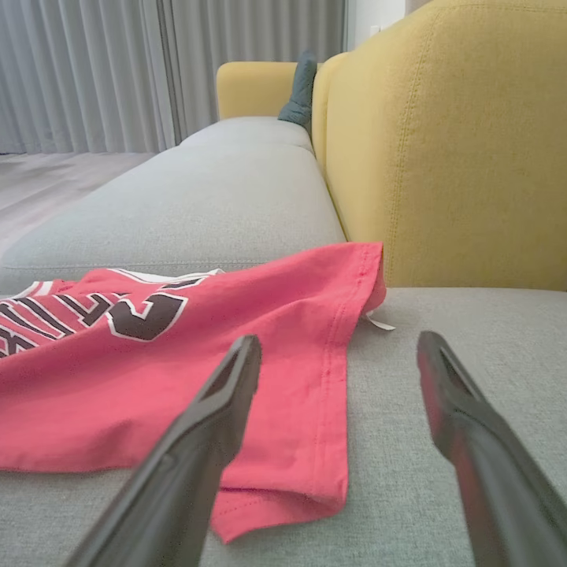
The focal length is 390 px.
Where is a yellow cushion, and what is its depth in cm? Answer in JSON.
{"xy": [478, 95], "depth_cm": 43.1}
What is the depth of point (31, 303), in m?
0.277
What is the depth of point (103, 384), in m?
0.237
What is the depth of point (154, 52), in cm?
299.9
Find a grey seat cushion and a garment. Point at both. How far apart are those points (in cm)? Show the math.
Grey seat cushion: at (223, 207), depth ≈ 69.0 cm
Garment: at (40, 380), depth ≈ 23.0 cm
Offset in the image plane ≈ 23.2 cm
Depth offset = 69.0 - 23.0 = 46.0 cm
Distance = sqrt(offset in the image plane^2 + depth offset^2) = sqrt(23.2^2 + 46.0^2) = 51.5 cm
